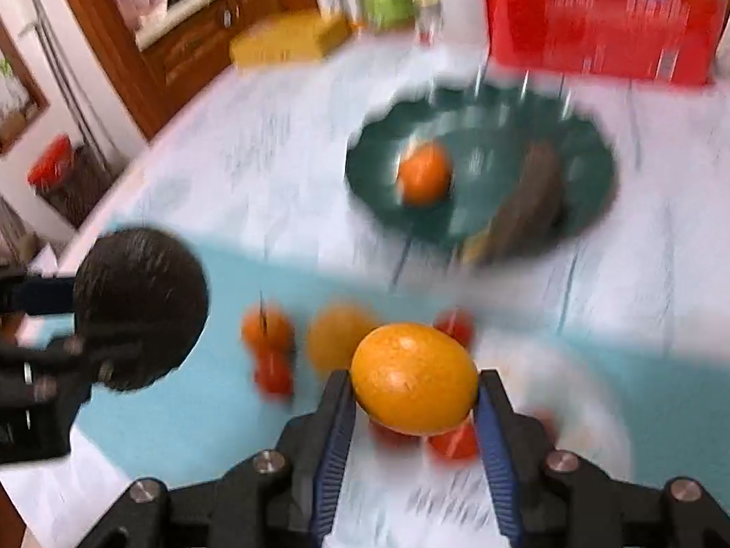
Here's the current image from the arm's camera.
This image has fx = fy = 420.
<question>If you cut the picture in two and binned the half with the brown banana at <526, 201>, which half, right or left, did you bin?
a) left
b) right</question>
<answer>b</answer>
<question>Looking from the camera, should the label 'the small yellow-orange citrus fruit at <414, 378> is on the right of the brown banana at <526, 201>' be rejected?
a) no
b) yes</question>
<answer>b</answer>
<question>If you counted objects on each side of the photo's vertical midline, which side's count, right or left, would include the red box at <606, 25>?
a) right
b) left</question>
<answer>a</answer>
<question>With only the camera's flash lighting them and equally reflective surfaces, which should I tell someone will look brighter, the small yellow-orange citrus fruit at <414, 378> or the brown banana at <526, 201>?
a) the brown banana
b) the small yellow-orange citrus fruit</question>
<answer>b</answer>
